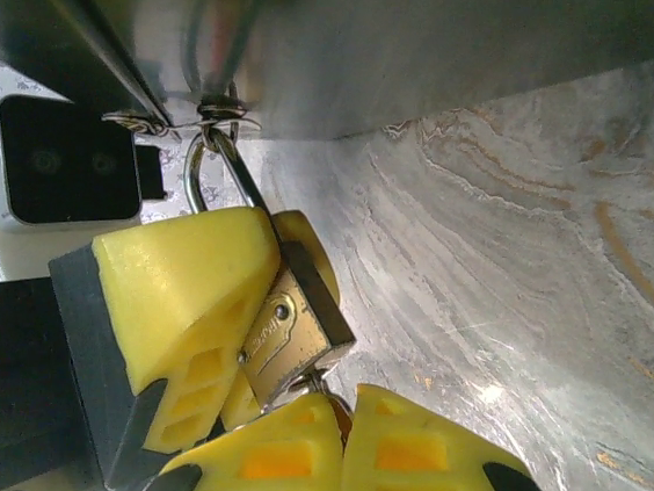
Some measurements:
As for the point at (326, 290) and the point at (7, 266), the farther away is the point at (7, 266).
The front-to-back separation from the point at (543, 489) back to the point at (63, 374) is 2.3 centimeters.
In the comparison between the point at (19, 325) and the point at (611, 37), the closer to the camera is the point at (611, 37).
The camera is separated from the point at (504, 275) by 11.3 centimeters.
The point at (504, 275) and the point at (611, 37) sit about 6.1 centimeters from each other.
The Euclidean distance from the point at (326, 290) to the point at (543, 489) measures 7.0 centimeters.
